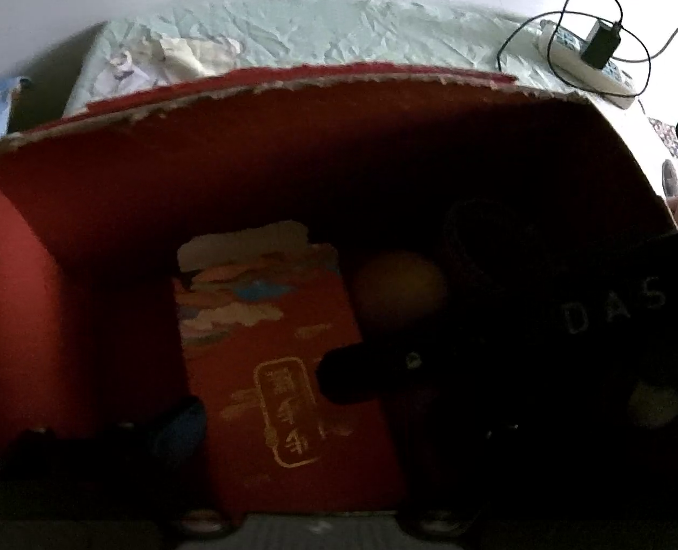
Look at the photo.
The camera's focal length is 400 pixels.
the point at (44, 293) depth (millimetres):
156
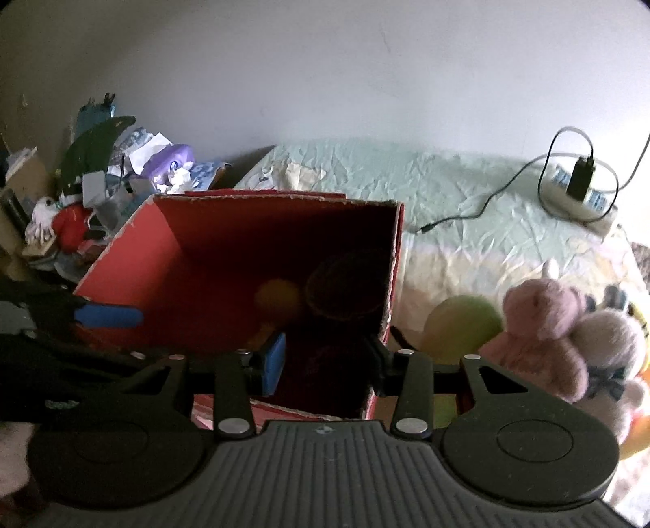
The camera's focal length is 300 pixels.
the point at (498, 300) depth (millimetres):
324
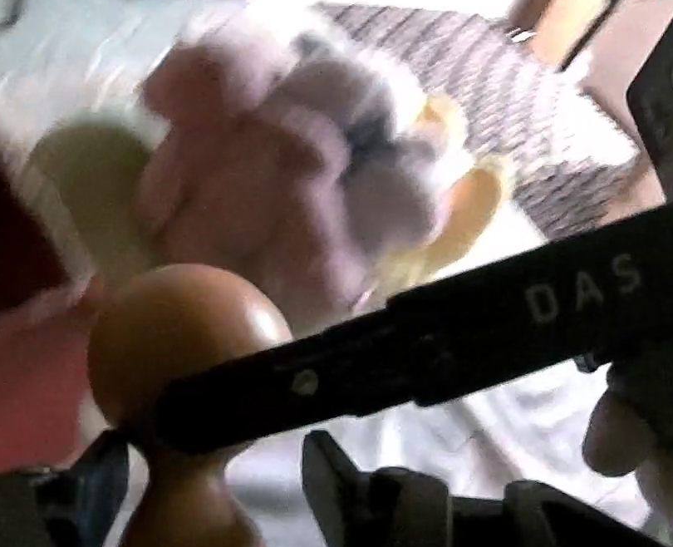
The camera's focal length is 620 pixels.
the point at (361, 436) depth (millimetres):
334
